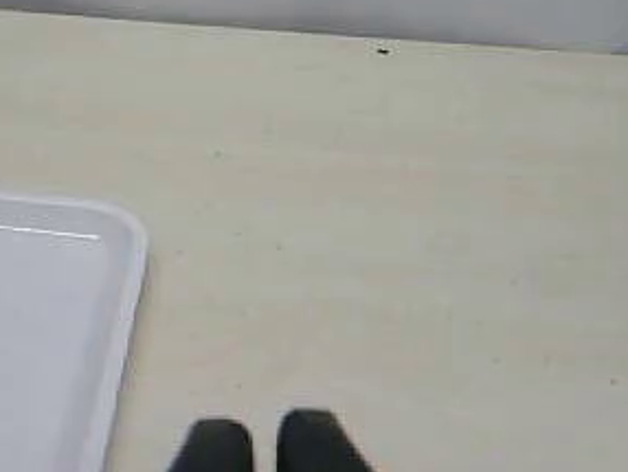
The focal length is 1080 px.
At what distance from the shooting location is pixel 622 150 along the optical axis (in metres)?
0.60

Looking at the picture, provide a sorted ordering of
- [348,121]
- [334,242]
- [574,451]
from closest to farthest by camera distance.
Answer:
1. [574,451]
2. [334,242]
3. [348,121]

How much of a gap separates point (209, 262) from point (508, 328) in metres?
0.13

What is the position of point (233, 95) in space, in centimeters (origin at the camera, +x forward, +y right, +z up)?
(60.2, -4.5, 7.9)

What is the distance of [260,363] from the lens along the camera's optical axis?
417 millimetres

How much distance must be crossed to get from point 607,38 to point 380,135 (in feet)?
0.67

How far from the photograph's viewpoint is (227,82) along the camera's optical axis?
616mm

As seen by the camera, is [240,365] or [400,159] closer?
[240,365]

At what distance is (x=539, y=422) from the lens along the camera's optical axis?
41.0cm

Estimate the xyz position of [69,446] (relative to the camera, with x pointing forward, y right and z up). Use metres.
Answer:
(0.362, -0.083, -0.072)

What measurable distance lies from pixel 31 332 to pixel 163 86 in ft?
0.75

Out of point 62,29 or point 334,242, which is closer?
point 334,242

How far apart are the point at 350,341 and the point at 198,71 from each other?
0.25 meters

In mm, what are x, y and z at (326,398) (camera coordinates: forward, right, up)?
(405, 4, -61)

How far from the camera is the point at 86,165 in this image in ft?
1.71

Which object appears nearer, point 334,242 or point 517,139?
point 334,242

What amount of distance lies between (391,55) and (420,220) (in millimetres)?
184

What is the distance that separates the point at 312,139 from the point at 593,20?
22.9 cm

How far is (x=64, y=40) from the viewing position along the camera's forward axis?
0.63 metres

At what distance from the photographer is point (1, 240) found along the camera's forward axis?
0.46m

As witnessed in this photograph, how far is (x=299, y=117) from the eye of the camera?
0.59m

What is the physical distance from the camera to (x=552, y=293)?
481 mm

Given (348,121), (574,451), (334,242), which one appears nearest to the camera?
(574,451)
